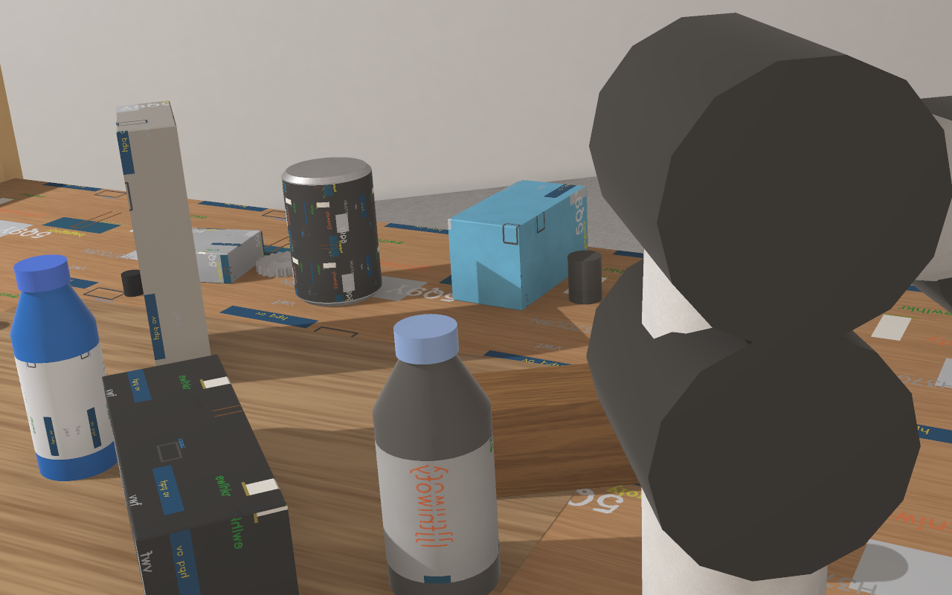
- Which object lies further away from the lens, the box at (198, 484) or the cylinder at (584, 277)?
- That would be the cylinder.
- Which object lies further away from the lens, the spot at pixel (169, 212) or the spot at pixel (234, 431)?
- That would be the spot at pixel (169, 212).
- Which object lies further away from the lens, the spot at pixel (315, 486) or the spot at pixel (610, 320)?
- That would be the spot at pixel (315, 486).
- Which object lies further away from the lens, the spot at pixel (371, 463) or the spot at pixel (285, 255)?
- That would be the spot at pixel (285, 255).
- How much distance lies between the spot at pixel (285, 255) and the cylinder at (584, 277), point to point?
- Close to 30 cm.
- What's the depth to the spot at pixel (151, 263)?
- Approximately 79 cm.
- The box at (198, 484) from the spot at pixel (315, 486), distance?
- It comes to 14 cm.
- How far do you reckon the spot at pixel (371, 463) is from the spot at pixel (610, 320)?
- 32 cm
